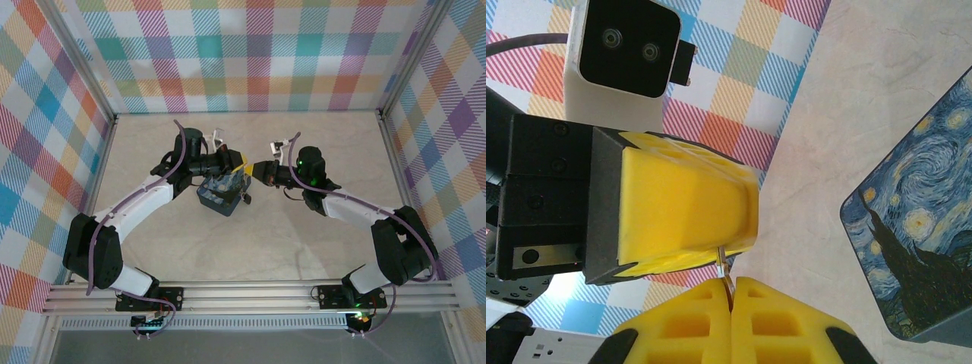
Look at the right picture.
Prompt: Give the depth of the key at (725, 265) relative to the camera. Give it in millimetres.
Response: 90 millimetres

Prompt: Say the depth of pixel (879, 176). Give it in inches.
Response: 10.0 inches

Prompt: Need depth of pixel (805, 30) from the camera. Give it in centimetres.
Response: 68.6 centimetres

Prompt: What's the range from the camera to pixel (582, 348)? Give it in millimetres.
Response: 407 millimetres

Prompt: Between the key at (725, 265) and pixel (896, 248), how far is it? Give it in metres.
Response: 0.182 metres

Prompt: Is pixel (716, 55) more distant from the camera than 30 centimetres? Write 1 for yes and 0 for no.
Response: 1

